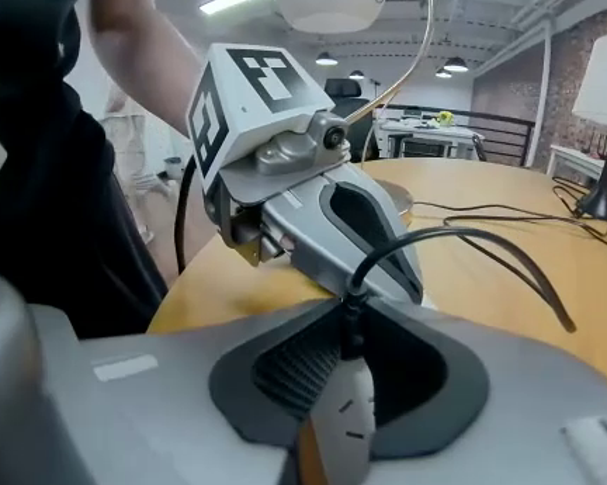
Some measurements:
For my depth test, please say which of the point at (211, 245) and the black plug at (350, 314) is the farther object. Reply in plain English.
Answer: The point at (211, 245), I'd say.
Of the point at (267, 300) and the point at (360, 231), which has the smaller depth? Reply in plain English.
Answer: Closer: the point at (360, 231)
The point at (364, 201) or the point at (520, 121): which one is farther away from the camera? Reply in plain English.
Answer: The point at (520, 121) is deeper.
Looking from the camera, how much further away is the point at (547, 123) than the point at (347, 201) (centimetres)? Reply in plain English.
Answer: The point at (547, 123) is farther by 107.7 cm.
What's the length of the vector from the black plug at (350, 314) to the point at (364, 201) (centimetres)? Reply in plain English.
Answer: I'd say 7.3 cm.
